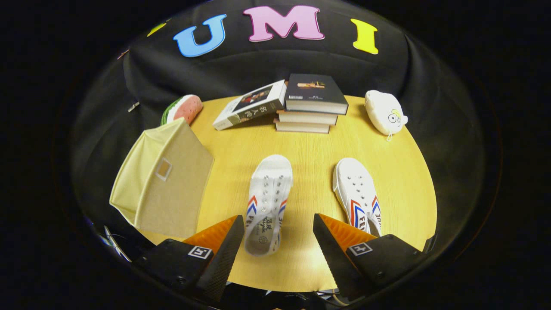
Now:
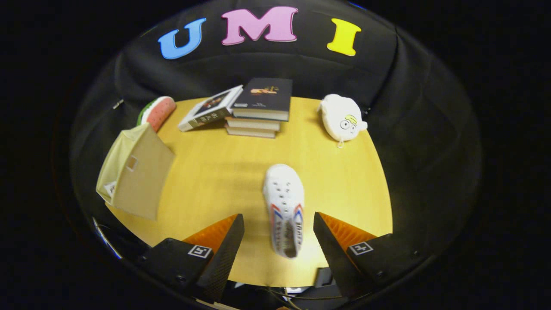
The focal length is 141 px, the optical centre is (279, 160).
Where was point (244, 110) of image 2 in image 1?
[299, 103]
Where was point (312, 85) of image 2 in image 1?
[344, 82]
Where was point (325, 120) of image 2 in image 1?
[373, 115]
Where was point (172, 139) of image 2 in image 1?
[207, 139]
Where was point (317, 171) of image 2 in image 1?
[376, 165]
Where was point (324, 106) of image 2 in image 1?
[371, 100]
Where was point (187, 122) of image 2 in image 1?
[226, 119]
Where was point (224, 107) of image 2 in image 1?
[277, 99]
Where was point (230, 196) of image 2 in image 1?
[294, 197]
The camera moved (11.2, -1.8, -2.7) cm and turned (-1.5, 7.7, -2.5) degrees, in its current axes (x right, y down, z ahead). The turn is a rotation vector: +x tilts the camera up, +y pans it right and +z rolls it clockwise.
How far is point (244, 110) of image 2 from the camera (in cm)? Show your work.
In image 1: (299, 103)
Lens distortion: too large to triangulate
Depth ≈ 36.8 cm
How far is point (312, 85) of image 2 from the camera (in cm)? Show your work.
In image 1: (344, 82)
Lens distortion: too large to triangulate
Depth ≈ 67.2 cm
